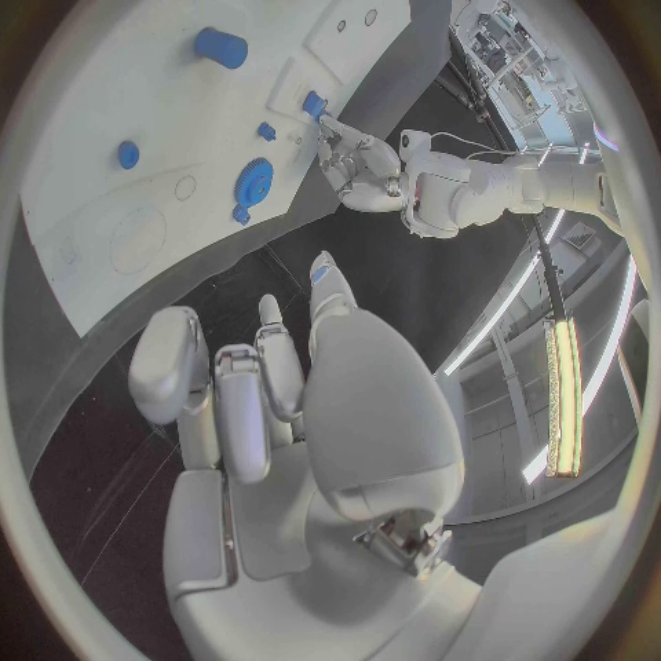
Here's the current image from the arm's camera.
Judging by depth only, is the spot at (463, 415) nearer to the viewer than the spot at (244, 262)? Write 1 for yes and 0 for no.
0

Depth order question: does the spot at (203, 145) come after the spot at (441, 350) going away from the camera? Write 1 for yes and 0 for no.
0

Find the depth of the spot at (411, 329). Answer in a sentence.
The spot at (411, 329) sits about 1091 mm away.

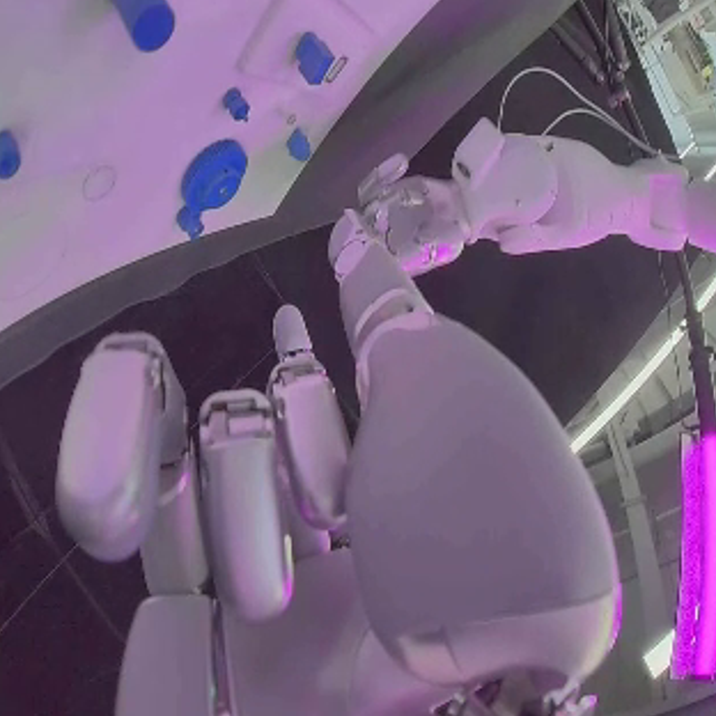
Judging by depth only, is the spot at (143, 235) nearer to the viewer than the spot at (402, 120)? Write 1 for yes and 0 for no.
1

Depth order question: does the spot at (545, 95) come after the spot at (503, 320) going away from the camera? Write 1 for yes and 0 for no.
0

Find the depth of the spot at (370, 154). Answer in a sentence.
The spot at (370, 154) sits about 497 mm away.

